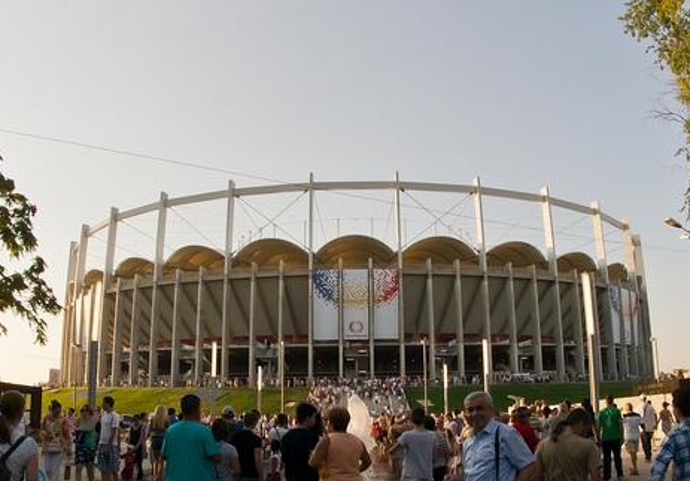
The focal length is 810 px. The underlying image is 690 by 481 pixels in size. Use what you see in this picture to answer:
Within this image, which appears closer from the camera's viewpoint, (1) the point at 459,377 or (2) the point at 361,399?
(2) the point at 361,399

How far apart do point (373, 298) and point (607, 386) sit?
17.0m

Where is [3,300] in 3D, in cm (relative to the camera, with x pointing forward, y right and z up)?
(2371, -1001, -179)

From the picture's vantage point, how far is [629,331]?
6676cm

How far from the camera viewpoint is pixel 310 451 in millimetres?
9013

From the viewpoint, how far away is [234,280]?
59909 millimetres

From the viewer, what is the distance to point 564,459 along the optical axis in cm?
645

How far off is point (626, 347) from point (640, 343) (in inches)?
117

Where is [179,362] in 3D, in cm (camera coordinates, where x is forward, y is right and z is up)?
(6550, -1346, -1006)

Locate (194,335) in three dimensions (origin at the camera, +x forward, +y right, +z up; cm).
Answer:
(6267, -1169, -752)

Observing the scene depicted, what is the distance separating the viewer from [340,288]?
57582 millimetres

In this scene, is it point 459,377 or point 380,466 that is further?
point 459,377

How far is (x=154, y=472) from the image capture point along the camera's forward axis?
18.1 meters

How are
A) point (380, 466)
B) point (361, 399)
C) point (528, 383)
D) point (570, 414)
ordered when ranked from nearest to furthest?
point (570, 414), point (380, 466), point (361, 399), point (528, 383)

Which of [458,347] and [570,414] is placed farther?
[458,347]

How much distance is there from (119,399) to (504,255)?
3276cm

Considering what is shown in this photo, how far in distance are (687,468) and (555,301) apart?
56.0 metres

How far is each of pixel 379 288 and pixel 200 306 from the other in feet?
43.1

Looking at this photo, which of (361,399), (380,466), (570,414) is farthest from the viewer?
(361,399)

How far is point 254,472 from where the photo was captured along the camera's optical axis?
10.8 m

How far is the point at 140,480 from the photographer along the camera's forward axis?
66.6ft

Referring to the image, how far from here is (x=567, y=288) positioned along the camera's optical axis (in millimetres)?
62585

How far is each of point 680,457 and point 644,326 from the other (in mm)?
69691
